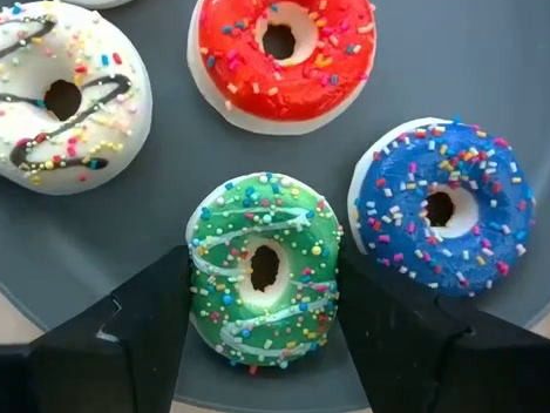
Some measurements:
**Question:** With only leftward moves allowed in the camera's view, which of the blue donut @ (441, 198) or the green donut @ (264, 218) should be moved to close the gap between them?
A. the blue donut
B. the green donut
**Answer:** A. the blue donut

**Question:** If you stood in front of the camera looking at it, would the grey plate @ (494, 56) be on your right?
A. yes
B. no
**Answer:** B. no

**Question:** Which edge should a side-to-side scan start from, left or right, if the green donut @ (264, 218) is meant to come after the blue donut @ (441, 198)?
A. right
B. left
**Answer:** A. right

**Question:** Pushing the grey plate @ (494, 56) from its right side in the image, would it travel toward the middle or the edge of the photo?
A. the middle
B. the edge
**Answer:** A. the middle

